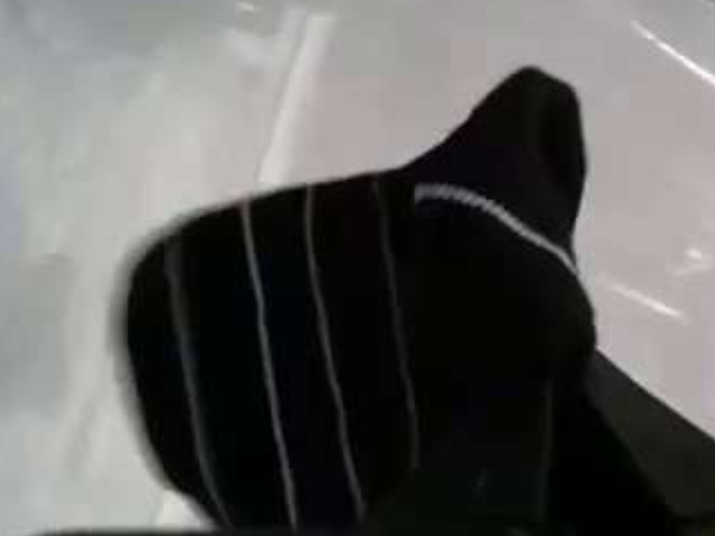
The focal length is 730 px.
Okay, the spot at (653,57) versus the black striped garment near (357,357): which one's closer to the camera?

The black striped garment near (357,357).

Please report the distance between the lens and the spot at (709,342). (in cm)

Approx. 48cm.

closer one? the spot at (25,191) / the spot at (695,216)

The spot at (25,191).

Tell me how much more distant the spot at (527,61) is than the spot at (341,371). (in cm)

Approx. 28cm.

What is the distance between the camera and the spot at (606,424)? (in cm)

Approx. 7cm.

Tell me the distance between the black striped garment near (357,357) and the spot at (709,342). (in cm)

Approx. 44cm.

